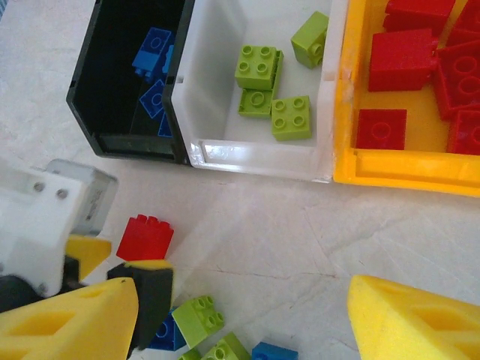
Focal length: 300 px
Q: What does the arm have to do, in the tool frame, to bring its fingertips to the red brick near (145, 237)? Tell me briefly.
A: Move 8.4 centimeters left, 9.1 centimeters down and 14.8 centimeters forward.
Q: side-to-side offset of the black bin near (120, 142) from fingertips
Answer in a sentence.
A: The lateral shift required before the jaws line up with the black bin near (120, 142) is 11.9 centimeters left.
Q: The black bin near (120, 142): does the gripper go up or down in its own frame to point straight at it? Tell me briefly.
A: Shift down.
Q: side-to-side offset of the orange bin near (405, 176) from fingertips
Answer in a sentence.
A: The lateral shift required before the jaws line up with the orange bin near (405, 176) is 10.8 centimeters right.
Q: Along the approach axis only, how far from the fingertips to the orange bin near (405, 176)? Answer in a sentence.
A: Depth-wise, along the approach, the orange bin near (405, 176) lies in front of the fingers by 10.5 centimeters.
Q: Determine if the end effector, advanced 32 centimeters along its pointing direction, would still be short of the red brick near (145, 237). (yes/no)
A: No.
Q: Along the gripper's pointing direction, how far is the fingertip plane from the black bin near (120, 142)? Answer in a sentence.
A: The approach-axis offset between the TCP and the black bin near (120, 142) is 21.2 centimeters.
